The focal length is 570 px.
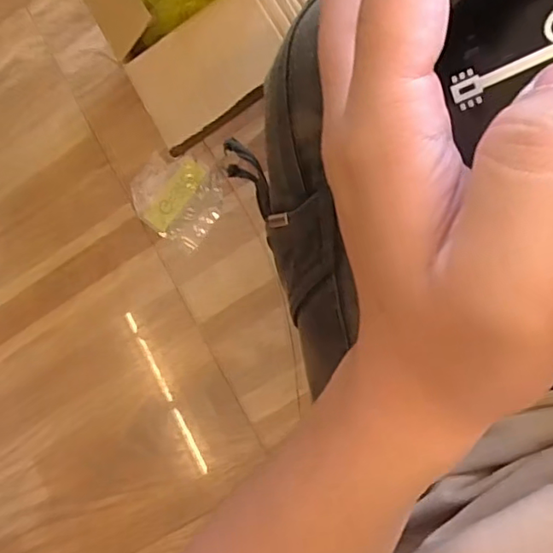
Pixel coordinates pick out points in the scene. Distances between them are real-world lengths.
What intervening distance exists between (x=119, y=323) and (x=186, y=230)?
129mm

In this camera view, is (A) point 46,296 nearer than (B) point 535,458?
No

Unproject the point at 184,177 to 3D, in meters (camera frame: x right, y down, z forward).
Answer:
(-0.095, -0.102, 0.590)

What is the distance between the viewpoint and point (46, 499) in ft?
2.113

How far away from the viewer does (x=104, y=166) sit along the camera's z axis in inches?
24.85

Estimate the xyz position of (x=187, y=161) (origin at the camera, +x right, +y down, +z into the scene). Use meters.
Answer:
(-0.092, -0.119, 0.591)

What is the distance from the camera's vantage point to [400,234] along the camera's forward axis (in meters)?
0.140

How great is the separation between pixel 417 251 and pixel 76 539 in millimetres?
637

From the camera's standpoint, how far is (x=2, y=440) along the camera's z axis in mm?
641

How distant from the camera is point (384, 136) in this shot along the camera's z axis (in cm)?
13.9

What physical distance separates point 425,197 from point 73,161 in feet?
1.866

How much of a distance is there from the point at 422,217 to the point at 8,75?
649 mm

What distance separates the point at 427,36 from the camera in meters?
0.139

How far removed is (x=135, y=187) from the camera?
60.5 centimetres

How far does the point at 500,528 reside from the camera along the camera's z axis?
24.0cm

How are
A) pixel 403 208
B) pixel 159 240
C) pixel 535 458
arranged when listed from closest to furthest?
pixel 403 208 < pixel 535 458 < pixel 159 240

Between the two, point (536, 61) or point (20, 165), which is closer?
point (536, 61)

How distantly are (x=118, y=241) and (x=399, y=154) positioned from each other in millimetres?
515

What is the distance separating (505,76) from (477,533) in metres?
0.183

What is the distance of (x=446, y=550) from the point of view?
23.4 centimetres

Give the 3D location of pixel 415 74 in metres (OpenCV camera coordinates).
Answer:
(0.034, -0.049, 0.138)

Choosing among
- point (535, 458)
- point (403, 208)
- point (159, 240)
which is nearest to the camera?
point (403, 208)
